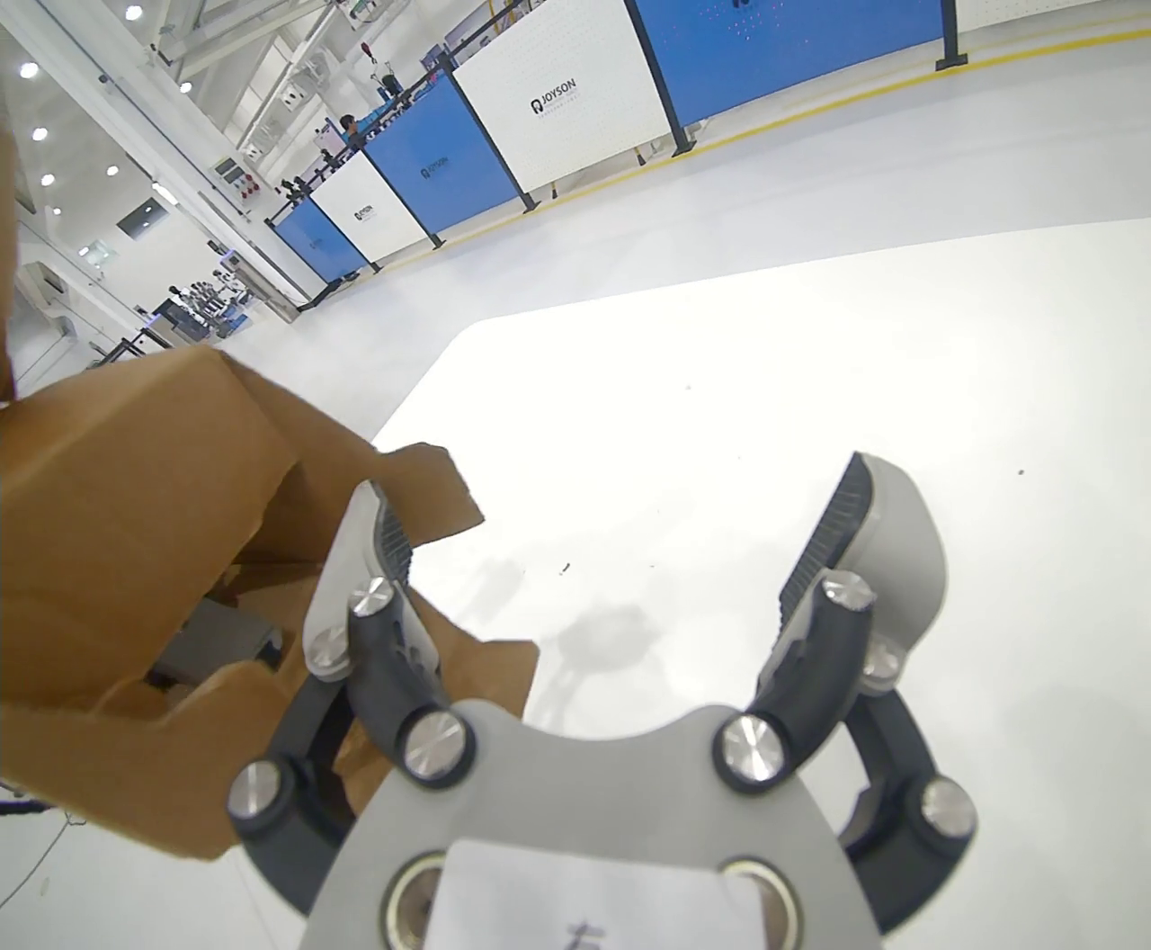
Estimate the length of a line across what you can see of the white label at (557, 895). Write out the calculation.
Real size ~ 3.4 cm
Edges: (436, 895), (757, 895)
Apparent size = 757 - 436 = 321 px
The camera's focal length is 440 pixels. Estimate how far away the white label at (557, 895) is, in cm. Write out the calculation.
Distance from the camera = focal length * real size / apparent size = 440 * 3.4 / 321 = 4.7 cm
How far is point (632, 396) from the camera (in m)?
0.466
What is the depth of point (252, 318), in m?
5.107
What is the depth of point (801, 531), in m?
0.295
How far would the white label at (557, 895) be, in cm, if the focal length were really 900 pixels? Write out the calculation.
Distance from the camera = focal length * real size / apparent size = 900 * 3.4 / 321 = 9.5 cm
